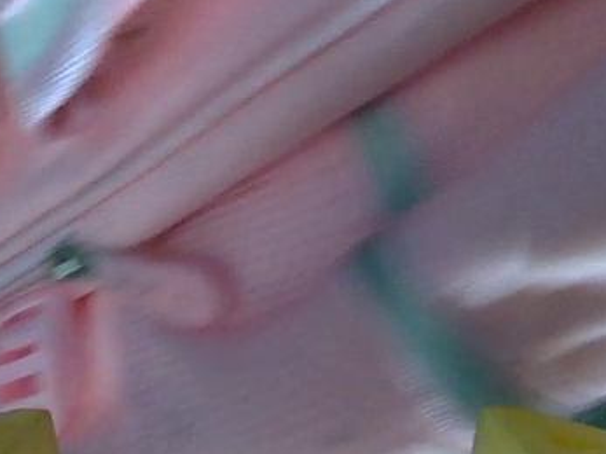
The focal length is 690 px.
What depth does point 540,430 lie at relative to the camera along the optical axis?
0.08 m

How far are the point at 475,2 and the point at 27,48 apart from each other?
90mm

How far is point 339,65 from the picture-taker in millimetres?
117

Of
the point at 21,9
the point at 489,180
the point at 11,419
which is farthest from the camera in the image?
the point at 21,9

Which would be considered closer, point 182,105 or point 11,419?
point 11,419

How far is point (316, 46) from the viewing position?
114 mm

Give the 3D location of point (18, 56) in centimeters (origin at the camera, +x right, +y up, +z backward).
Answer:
(-6.0, 3.6, -13.9)

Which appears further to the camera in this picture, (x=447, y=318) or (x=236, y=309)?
(x=236, y=309)

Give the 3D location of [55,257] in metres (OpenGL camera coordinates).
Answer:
(-0.058, -0.007, -0.156)

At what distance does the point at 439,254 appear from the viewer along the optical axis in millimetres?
109

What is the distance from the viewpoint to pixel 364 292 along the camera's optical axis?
118 mm

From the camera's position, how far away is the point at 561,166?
0.334 feet

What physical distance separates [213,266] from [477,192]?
0.183 feet

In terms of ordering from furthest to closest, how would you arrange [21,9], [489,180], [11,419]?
[21,9] > [489,180] > [11,419]

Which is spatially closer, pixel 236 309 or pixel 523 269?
pixel 523 269

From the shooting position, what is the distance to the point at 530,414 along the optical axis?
0.09 metres

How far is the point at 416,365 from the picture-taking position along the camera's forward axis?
0.11m

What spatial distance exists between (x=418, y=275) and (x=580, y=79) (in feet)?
0.13

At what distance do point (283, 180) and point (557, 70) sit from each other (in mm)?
52

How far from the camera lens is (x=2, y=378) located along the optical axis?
167 millimetres

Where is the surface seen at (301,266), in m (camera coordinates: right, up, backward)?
(0.000, -0.007, -0.130)

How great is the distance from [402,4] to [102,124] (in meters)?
0.07

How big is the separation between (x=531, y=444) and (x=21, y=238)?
0.12m
